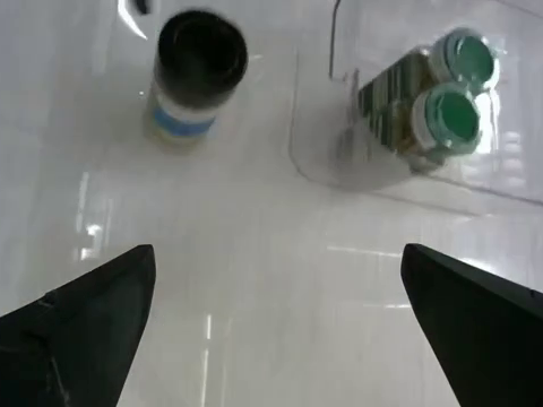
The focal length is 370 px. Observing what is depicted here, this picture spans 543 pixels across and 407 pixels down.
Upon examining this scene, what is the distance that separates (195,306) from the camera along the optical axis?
257 mm

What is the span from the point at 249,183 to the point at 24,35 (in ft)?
0.614

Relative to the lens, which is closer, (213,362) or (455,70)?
(455,70)

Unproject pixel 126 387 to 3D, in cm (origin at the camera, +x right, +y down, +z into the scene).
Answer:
(-9.4, 11.9, 23.3)

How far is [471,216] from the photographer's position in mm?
368

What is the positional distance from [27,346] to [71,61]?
9.98 inches

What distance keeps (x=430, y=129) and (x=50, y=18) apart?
0.264 m

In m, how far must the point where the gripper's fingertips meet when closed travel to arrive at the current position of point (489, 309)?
0.051

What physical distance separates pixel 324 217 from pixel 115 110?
18.0 cm

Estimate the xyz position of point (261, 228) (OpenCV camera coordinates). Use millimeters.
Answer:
(-8, 20, 284)

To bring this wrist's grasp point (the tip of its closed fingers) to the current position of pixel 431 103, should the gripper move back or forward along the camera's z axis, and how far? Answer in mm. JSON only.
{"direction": "forward", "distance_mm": 110}

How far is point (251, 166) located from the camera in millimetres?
290

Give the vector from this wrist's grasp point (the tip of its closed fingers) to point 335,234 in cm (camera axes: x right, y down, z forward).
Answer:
(4.7, 0.7, 19.8)

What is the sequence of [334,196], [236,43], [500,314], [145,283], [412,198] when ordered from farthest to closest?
[412,198] → [334,196] → [236,43] → [145,283] → [500,314]

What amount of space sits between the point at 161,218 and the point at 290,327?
0.126 meters

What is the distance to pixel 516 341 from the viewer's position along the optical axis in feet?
0.230

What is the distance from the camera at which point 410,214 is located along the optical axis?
340 millimetres

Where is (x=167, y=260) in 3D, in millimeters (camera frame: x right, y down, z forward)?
(-72, 40, 255)

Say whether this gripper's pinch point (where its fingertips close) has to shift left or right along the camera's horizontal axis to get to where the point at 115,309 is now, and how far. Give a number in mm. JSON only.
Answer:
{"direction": "left", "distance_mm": 39}

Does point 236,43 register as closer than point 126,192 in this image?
Yes

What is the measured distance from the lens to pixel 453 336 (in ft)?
0.287

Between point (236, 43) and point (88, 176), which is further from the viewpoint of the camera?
point (88, 176)

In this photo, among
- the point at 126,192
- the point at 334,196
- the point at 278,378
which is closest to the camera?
the point at 126,192

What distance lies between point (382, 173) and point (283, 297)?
4.62 inches

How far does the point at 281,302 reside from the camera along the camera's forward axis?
28.1 cm

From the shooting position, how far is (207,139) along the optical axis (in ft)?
0.916

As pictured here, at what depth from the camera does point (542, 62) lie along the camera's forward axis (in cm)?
45.2
